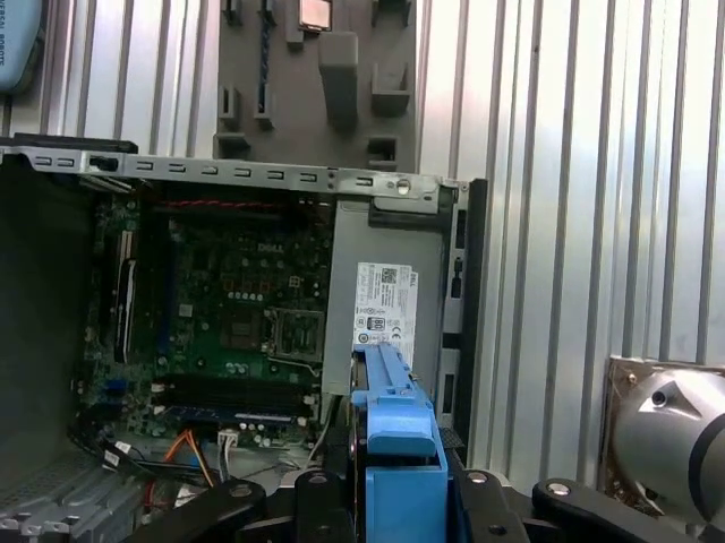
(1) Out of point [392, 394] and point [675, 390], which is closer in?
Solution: point [392, 394]
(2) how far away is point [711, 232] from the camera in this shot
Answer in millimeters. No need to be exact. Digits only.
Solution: 477
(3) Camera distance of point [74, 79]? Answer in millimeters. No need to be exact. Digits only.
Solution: 477
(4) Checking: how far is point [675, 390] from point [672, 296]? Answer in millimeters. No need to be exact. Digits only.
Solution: 104
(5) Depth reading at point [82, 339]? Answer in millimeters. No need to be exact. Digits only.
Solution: 445
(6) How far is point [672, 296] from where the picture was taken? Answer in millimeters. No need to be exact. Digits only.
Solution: 476
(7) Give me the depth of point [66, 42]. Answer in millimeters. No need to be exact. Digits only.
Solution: 478
